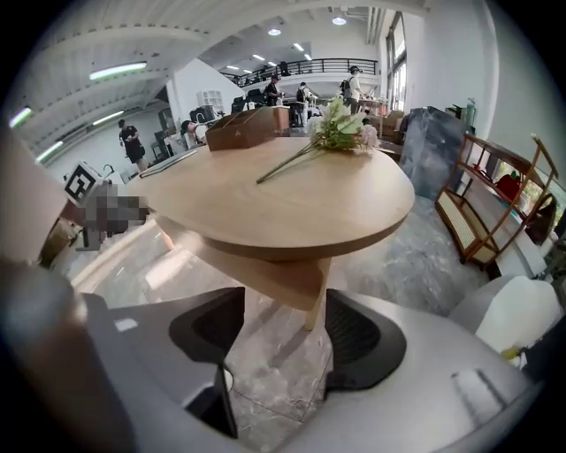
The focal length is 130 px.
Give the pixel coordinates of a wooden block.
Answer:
(279, 281)

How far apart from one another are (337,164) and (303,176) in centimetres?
7.4

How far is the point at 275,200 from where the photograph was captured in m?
0.118

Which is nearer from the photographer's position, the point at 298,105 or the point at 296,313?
the point at 296,313

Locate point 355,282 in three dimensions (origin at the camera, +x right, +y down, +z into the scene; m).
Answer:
(0.284, 0.241, 0.472)

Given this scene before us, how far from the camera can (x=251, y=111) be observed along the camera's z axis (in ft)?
1.190

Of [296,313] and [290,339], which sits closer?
[290,339]

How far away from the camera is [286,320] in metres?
0.394

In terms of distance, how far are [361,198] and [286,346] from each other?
470 millimetres

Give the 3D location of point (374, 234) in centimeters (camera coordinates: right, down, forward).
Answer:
(6.1, 0.8, 8.1)

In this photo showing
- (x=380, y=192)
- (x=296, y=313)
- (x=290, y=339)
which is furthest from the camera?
(x=296, y=313)

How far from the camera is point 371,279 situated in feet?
1.550

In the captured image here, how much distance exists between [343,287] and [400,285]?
259 millimetres

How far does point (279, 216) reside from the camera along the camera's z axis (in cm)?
10.0

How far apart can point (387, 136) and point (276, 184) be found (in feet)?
11.197

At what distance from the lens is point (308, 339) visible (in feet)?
1.123

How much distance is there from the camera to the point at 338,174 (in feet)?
0.510

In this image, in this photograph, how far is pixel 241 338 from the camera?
0.349m
